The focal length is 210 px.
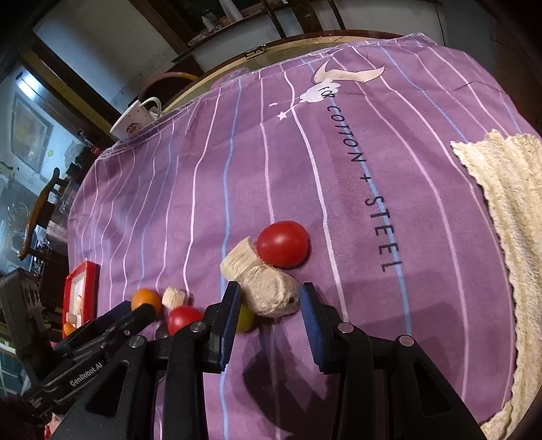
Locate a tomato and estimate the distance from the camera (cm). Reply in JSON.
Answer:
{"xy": [282, 244], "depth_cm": 12.6}

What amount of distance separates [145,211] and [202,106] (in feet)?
0.697

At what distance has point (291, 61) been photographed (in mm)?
284

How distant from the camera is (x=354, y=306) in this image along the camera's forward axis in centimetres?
11.4

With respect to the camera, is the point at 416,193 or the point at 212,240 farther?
the point at 212,240

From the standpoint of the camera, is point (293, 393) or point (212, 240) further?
point (212, 240)

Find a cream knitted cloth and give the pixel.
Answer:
(507, 220)

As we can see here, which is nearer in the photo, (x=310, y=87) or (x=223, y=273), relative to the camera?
(x=223, y=273)

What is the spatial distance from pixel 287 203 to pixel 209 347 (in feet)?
0.401

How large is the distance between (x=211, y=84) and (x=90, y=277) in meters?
0.509

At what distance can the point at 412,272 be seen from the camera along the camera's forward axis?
0.347 feet

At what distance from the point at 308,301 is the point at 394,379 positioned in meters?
0.055

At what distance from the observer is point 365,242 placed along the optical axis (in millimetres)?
124

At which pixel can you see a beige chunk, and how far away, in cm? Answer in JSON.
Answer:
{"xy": [272, 293], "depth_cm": 11.4}

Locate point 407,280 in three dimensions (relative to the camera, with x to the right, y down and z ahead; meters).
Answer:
(0.087, 0.029, 0.106)

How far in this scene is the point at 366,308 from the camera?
110 mm

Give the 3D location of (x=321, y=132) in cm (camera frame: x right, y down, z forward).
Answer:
(4.9, -9.1, 16.9)

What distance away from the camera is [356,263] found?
12.2 cm

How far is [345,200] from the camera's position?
138 millimetres

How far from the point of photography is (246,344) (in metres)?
0.133
